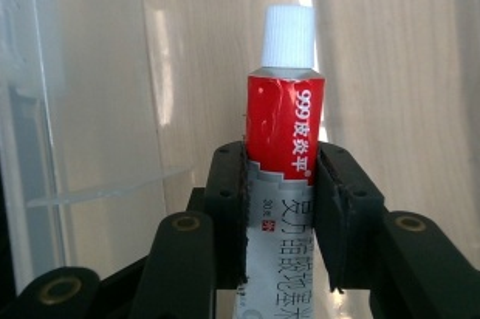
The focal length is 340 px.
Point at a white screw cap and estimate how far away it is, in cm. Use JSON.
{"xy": [288, 36], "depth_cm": 9.3}
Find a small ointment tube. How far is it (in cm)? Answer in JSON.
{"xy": [284, 129], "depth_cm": 9.2}
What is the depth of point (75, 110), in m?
0.177
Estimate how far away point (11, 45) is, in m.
0.175
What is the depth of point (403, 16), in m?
0.174
